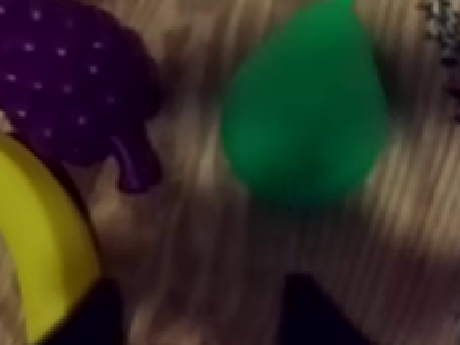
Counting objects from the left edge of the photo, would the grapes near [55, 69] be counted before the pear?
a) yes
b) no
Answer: a
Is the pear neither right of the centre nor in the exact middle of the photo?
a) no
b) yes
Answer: a
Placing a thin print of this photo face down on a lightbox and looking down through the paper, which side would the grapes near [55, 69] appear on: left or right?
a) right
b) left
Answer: a
